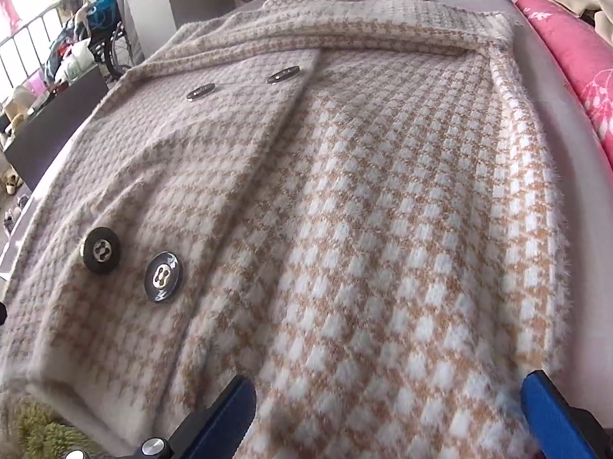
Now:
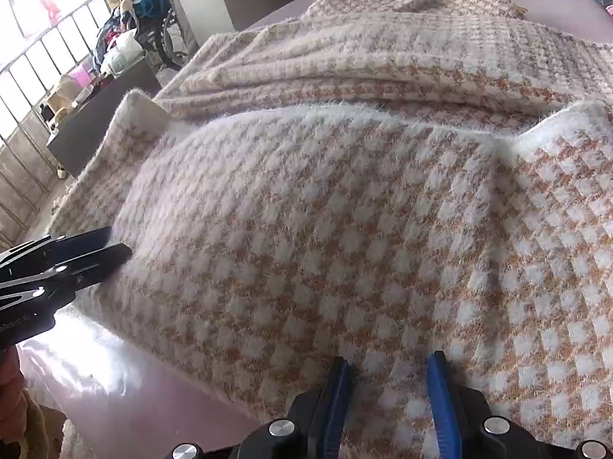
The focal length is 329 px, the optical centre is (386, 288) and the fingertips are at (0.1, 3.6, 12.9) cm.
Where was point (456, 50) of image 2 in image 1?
[375, 15]
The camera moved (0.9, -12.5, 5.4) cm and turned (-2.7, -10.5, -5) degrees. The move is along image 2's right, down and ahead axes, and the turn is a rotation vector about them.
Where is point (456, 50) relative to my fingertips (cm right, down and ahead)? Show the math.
Match in image 1: (375, 15)
Lens distortion: too large to triangulate
Depth ≈ 18.5 cm
Right of the camera ≈ 5.0 cm
Down from the camera ≈ -17.0 cm
Offset = (right, down, depth) − fingertips = (5.0, -17.0, 18.5) − (0.1, 3.6, 12.9) = (4.9, -20.6, 5.6) cm
Between the fingers? no
